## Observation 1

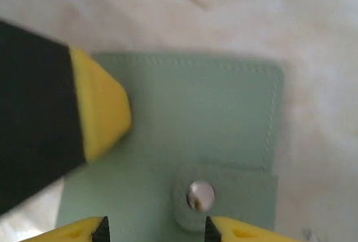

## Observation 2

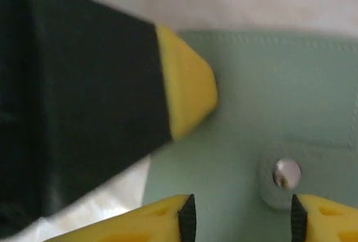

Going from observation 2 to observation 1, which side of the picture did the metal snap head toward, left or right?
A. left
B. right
A
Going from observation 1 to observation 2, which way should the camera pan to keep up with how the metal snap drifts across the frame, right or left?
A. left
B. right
B
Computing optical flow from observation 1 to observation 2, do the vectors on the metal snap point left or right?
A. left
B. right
B
